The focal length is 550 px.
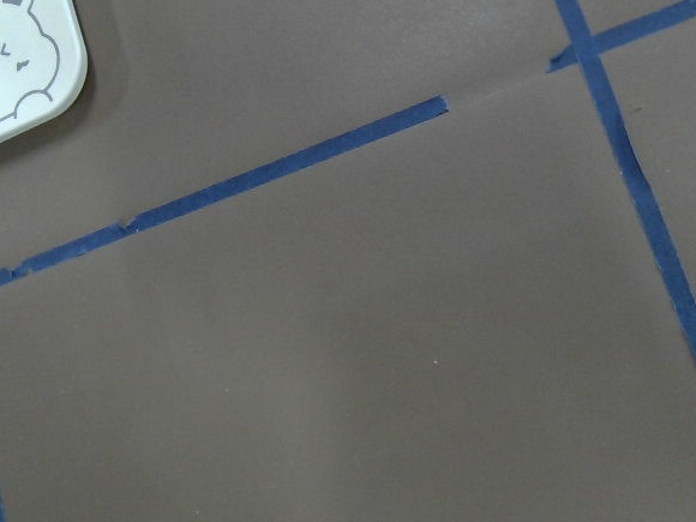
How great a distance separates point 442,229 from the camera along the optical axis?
0.937 feet

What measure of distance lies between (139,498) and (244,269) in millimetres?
143

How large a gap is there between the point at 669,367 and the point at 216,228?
0.787 feet

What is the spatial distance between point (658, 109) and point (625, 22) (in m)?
0.047

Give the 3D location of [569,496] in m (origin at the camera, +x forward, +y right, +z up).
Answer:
(0.269, 0.107, -0.113)

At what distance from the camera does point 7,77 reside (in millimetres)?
340

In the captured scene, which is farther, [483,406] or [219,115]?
[219,115]

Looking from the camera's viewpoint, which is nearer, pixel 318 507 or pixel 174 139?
pixel 318 507

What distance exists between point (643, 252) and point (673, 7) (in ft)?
0.393

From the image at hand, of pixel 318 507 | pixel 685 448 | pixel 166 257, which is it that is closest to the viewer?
pixel 685 448

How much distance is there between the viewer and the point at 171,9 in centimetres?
32.2

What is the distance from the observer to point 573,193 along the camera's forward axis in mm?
273

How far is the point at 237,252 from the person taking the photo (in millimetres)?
308

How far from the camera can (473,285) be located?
28.2 cm

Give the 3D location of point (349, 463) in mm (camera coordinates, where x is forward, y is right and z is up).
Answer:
(292, 1, -106)

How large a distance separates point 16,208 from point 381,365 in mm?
242

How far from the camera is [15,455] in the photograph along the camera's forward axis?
1.091 ft

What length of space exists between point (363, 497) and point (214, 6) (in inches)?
11.15

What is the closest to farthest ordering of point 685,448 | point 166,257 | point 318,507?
point 685,448 < point 318,507 < point 166,257

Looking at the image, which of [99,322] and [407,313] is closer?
[407,313]

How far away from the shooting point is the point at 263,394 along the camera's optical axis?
0.993ft

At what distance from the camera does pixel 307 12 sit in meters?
0.304

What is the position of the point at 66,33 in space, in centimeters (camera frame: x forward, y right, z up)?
(33.2, -17.0, 13.8)
